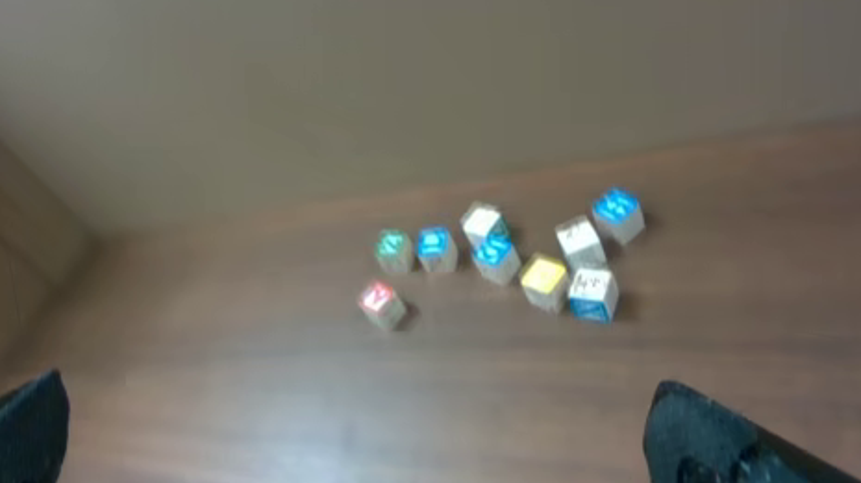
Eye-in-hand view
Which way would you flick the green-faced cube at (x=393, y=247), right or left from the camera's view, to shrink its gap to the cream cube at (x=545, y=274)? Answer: Right.
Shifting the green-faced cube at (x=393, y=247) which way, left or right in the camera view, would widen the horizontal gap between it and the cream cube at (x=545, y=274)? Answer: Left.
